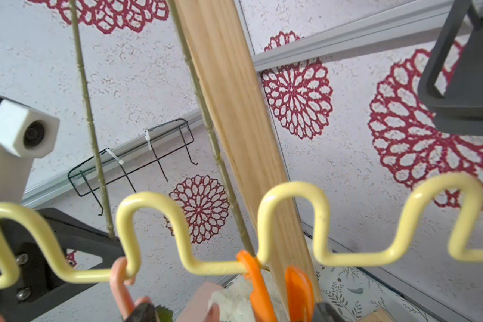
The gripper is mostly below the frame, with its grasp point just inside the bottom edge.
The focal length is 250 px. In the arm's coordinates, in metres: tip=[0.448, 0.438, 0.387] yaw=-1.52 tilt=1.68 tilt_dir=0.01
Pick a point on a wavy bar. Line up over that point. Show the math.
Wavy bar: pixel (145, 205)
Spot straight below the gripper: (234, 318)
Error right in the picture ~ -0.011 m
Error up in the picture ~ -0.001 m
Picture right, in the arm's axes = (cos(yaw), sin(yaw)) = (cos(-1.52), sin(-1.52)) = (0.051, -0.999)
Picture up, in the arm's axes = (-sin(yaw), cos(yaw)) = (0.999, 0.051)
Move = error right * picture right + error up * picture up = -0.011 * (0.051, -0.999) + (-0.001) * (0.999, 0.051) = (-0.002, 0.011) m
New position = tip + move = (0.448, 0.438) + (-0.002, 0.011) = (0.446, 0.449) m
Distance to move = sqrt((-0.002)**2 + 0.011**2) = 0.011 m
Lined up already (within 0.02 m)? 0.011 < 0.02, so yes
